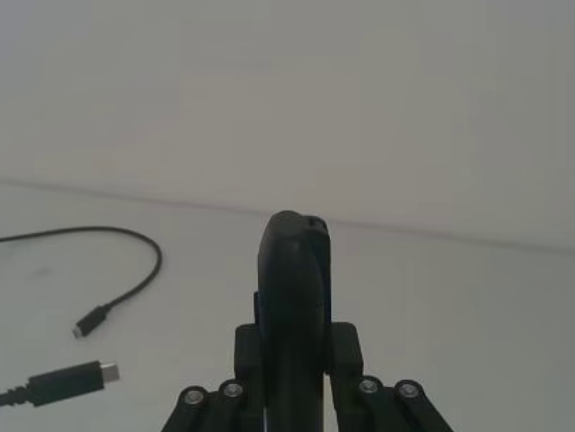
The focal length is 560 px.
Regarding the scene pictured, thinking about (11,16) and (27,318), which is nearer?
(27,318)

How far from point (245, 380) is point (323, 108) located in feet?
1.890

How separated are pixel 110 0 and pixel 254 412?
0.660 m

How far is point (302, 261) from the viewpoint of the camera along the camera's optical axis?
0.497ft

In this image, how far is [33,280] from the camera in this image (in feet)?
1.975

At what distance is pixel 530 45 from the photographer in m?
0.623

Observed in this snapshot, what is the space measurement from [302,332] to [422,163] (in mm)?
586

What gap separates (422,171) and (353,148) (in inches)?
3.64

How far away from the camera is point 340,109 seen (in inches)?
27.36

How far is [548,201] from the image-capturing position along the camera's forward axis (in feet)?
2.303

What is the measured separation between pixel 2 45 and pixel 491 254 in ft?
2.296

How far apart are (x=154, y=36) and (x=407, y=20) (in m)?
0.309

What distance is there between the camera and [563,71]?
2.064 feet

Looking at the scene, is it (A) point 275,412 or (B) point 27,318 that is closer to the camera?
(A) point 275,412

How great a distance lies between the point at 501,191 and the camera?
707 millimetres

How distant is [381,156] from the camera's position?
714mm

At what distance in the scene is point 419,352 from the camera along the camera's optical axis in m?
0.537

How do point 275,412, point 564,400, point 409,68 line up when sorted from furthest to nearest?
1. point 409,68
2. point 564,400
3. point 275,412

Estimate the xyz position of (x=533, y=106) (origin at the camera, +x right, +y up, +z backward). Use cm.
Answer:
(28.6, 12.7, -65.2)

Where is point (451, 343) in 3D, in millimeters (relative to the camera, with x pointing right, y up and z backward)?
(163, -127, -551)

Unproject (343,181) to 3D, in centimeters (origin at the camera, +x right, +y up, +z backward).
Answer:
(7.3, 4.5, -74.0)

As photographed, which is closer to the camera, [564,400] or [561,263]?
[564,400]

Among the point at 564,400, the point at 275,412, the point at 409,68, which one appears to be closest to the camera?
the point at 275,412
